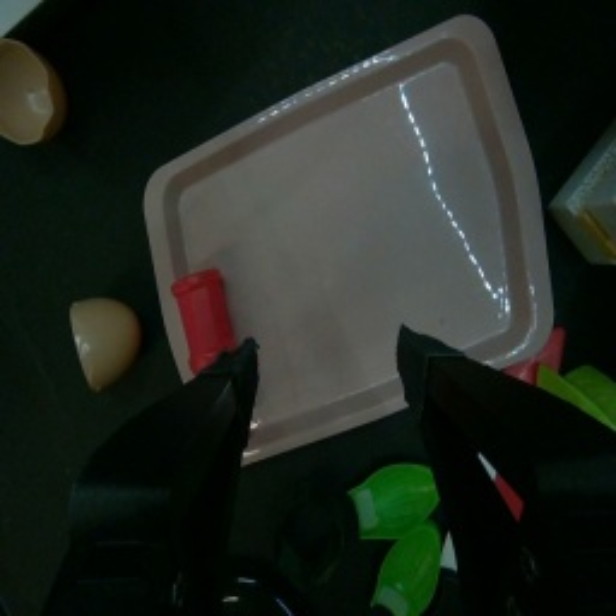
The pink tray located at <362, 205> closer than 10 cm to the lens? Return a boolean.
false
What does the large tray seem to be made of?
It seems to be made of smooth, shiny plastic.
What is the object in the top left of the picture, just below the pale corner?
A broken eggshell half, or a toy one
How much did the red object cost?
The photo can't show that
